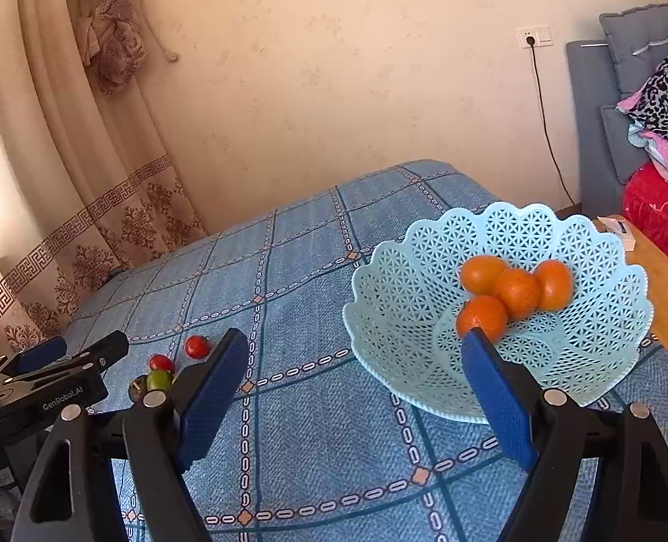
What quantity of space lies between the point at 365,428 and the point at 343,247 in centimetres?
23.2

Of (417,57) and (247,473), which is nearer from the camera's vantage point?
(247,473)

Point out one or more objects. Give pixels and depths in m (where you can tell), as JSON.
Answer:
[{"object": "cable", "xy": [544, 121]}, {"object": "light blue lattice basket", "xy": [408, 324], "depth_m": 0.247}]

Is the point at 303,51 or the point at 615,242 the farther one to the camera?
the point at 303,51

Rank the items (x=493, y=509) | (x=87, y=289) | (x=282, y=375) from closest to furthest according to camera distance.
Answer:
(x=493, y=509) → (x=282, y=375) → (x=87, y=289)

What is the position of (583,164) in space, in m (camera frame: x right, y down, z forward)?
(1.135, -0.470, 1.096)

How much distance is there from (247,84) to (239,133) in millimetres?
186

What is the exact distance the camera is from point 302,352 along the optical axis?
29.1 cm

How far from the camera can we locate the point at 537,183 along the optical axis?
1207 mm

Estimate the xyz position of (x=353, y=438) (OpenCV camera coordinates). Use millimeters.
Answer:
(12, 117, 205)

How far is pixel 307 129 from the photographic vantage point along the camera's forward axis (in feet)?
3.560

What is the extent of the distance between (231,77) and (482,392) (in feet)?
3.962

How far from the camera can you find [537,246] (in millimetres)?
245

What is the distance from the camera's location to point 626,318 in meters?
0.144

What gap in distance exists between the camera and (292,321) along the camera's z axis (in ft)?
1.087

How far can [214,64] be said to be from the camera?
0.930 meters

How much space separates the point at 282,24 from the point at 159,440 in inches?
47.56

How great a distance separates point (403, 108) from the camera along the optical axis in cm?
105.0
